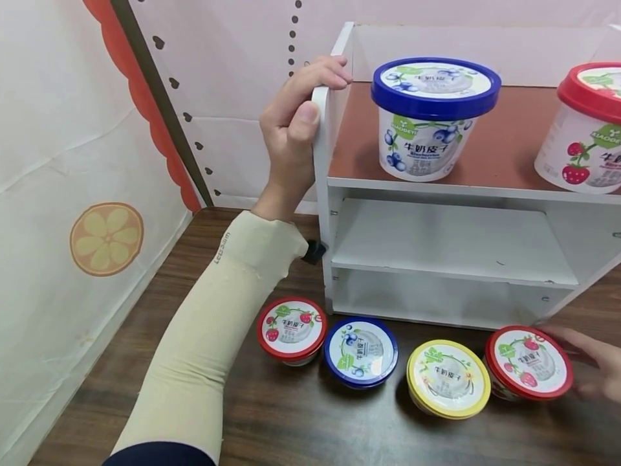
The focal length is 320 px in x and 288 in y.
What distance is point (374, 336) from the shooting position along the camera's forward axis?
0.42m

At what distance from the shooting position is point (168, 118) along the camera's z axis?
58.3cm

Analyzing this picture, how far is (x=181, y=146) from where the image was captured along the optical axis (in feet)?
2.06

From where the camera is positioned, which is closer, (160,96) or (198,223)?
(160,96)

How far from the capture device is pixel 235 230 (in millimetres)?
318

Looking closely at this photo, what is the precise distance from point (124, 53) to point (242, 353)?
529 millimetres

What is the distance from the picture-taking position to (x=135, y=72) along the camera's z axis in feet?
1.67

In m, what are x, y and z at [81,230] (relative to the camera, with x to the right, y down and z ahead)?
(-0.325, -0.005, 0.470)

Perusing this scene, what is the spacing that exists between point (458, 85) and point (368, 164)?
104 millimetres

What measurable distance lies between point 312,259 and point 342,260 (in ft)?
0.18

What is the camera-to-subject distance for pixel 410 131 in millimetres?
239

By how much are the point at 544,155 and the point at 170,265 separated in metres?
0.64

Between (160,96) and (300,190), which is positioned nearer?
(300,190)

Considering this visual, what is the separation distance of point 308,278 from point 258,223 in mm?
306

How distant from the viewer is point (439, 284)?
0.54m

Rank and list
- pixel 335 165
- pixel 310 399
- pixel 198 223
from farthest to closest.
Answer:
pixel 198 223, pixel 310 399, pixel 335 165

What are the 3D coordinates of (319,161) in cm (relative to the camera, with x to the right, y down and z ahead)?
(0.8, -7.1, 28.2)

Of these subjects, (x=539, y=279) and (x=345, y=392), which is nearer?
(x=539, y=279)

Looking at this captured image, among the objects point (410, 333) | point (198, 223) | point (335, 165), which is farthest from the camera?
point (198, 223)

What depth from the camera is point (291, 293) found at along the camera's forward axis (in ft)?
1.86

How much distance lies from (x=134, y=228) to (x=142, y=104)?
0.23 metres

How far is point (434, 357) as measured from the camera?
391 mm

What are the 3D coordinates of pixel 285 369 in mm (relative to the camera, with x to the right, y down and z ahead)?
(-37, 226, 471)
